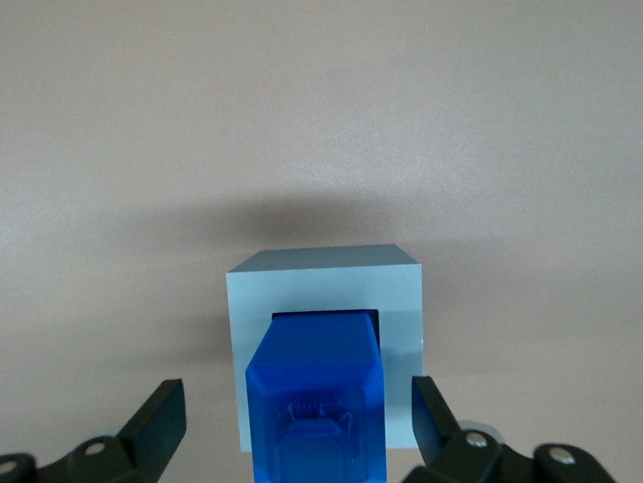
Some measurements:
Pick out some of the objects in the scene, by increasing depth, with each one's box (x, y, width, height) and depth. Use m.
- blue plastic plug: [246, 311, 140, 172], 0.129 m
- light blue square box: [227, 245, 196, 207], 0.178 m

